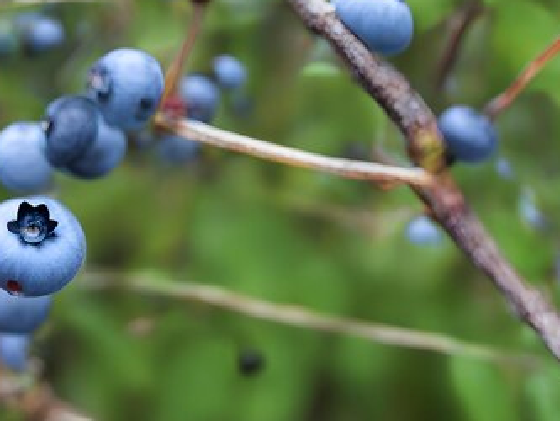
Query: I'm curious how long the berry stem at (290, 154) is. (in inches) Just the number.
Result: 1.1
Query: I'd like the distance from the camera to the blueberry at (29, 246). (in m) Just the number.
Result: 0.131
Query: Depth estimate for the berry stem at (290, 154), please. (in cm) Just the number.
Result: 14.1
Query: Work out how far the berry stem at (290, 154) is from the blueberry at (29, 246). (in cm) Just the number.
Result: 2.8
